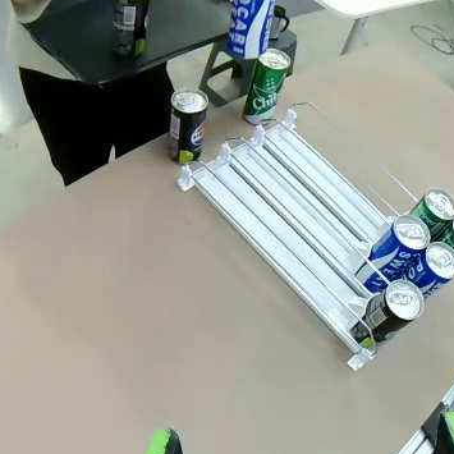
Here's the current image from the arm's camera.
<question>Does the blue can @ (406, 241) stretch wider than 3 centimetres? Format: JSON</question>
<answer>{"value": true}</answer>
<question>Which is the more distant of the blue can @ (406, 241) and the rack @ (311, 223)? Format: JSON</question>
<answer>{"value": "rack"}</answer>
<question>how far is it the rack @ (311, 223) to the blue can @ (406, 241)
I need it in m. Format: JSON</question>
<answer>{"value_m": 0.184}</answer>
